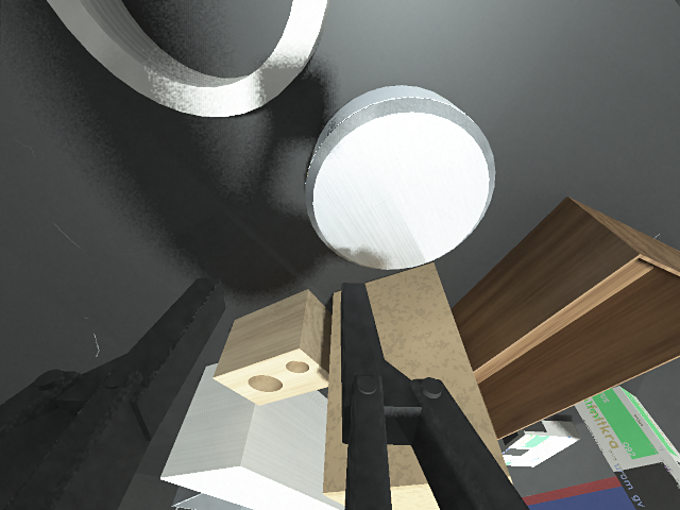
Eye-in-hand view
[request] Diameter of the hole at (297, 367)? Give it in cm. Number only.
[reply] 1.6
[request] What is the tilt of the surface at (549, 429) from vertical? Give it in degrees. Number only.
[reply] 0
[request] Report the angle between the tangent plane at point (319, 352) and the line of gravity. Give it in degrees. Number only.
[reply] 0
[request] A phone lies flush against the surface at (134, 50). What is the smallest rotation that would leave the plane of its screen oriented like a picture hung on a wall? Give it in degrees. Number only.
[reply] 1
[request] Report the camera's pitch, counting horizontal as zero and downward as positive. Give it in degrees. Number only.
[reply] 51
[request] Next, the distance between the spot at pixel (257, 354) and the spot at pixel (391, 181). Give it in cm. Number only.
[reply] 14.4
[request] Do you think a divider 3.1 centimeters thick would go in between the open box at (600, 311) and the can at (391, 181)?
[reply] yes
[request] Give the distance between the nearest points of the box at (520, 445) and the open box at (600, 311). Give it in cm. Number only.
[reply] 11.2
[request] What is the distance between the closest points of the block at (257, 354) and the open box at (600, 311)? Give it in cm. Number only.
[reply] 7.1
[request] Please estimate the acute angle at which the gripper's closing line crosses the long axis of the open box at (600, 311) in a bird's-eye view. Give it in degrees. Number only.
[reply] 70
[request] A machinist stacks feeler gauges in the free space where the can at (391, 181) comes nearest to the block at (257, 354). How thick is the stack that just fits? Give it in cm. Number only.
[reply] 6.2
